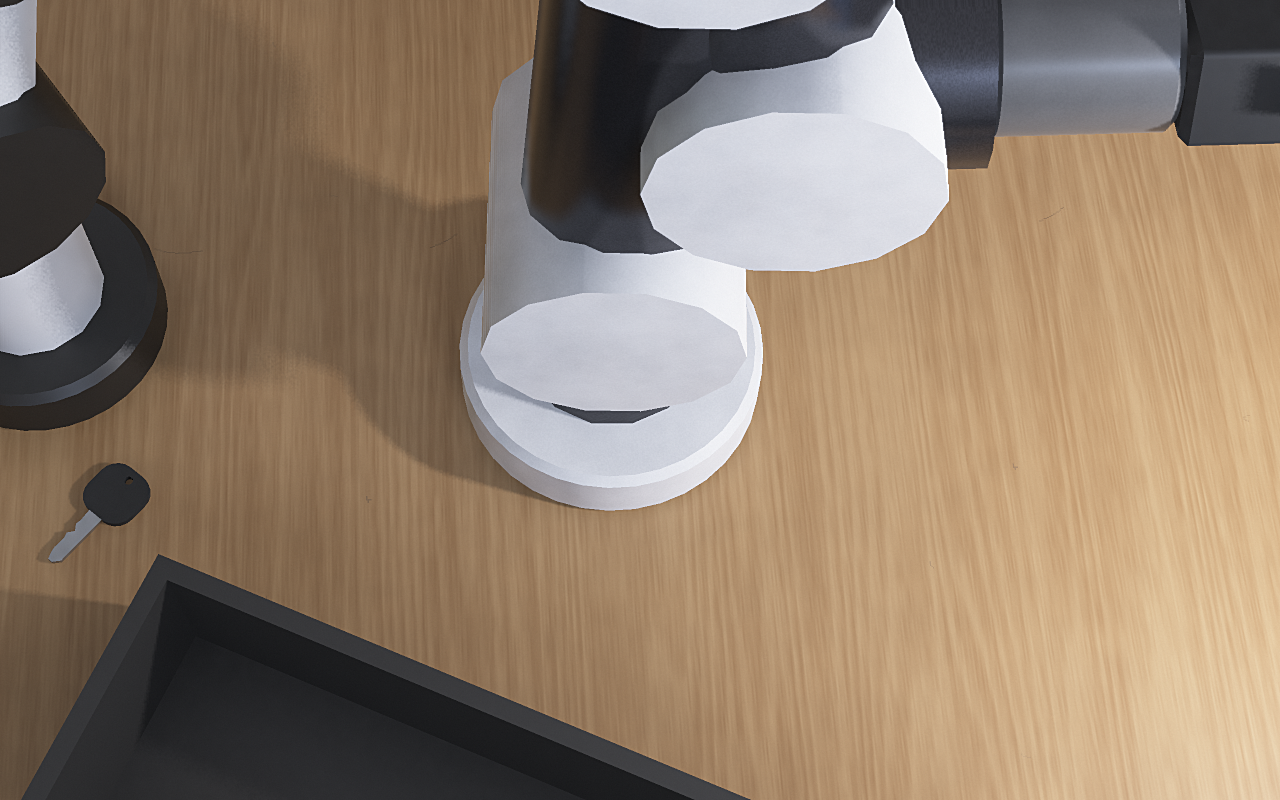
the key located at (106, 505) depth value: 95 centimeters
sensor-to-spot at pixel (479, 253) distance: 102 centimeters
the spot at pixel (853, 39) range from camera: 69 centimeters
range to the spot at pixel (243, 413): 97 centimeters
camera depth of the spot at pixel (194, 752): 90 centimeters
